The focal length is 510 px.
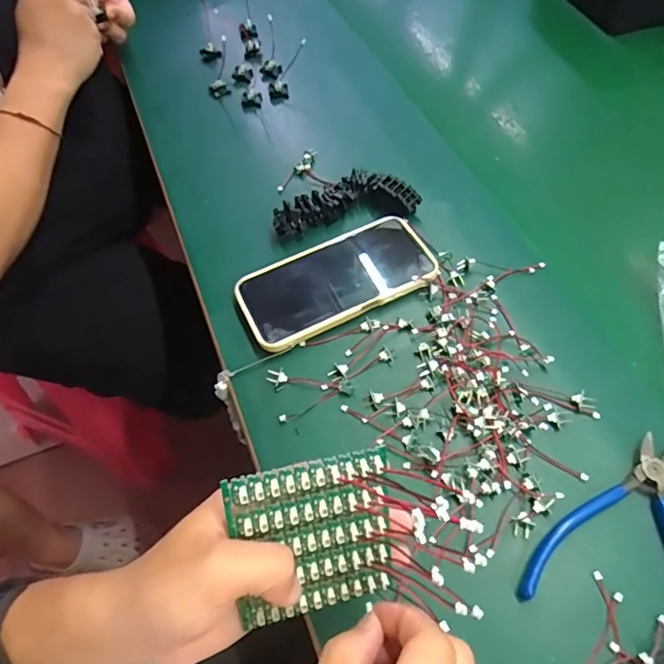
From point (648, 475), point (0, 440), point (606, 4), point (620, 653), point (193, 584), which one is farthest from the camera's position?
point (0, 440)

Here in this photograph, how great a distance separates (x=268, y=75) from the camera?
0.641 meters

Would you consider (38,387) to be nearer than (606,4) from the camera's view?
No

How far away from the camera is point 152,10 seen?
693mm

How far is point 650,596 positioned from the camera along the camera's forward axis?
12.70 inches

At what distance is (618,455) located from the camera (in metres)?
0.366

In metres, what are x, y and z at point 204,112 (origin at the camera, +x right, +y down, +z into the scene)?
(-0.154, -0.266, 0.623)

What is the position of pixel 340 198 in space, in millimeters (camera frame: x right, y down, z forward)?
(8, -129, 496)

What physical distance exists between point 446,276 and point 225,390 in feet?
0.711

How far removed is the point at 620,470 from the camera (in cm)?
36.0

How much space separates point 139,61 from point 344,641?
0.649 m

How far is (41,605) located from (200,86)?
1.886 feet

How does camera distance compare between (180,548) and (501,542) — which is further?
(501,542)

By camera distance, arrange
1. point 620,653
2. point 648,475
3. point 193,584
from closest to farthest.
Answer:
1. point 193,584
2. point 620,653
3. point 648,475

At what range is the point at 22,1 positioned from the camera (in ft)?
1.679

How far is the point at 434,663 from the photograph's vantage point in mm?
207

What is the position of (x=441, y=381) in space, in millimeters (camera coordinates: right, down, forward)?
(86, 39, 403)

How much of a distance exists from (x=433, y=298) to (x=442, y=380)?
82 millimetres

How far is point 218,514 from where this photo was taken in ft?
0.843

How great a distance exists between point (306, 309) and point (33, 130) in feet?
1.124

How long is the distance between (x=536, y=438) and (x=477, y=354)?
0.251ft

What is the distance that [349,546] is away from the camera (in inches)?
10.70

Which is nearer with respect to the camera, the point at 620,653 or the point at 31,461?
the point at 620,653
